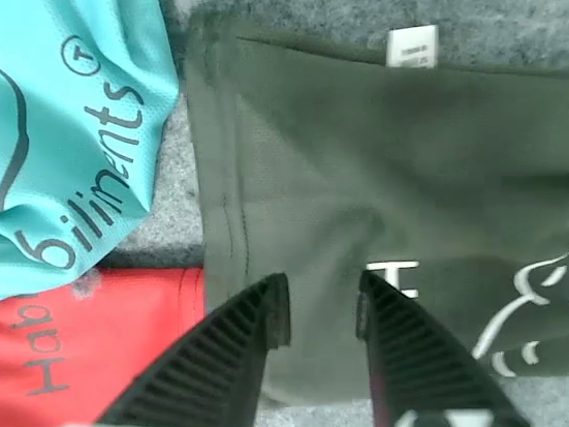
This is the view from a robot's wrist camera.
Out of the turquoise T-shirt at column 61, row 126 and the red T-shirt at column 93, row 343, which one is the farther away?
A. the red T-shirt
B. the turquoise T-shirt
A
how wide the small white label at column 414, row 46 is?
1.8 cm
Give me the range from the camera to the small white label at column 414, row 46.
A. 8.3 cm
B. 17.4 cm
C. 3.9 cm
B
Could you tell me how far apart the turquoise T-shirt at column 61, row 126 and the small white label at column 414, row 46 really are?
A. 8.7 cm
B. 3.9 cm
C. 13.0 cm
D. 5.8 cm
C
